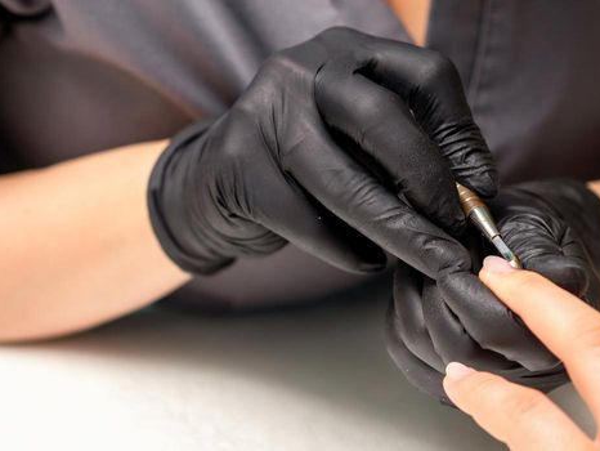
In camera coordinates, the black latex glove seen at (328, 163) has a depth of 73.1 cm.
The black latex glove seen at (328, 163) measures 11.0 cm across.
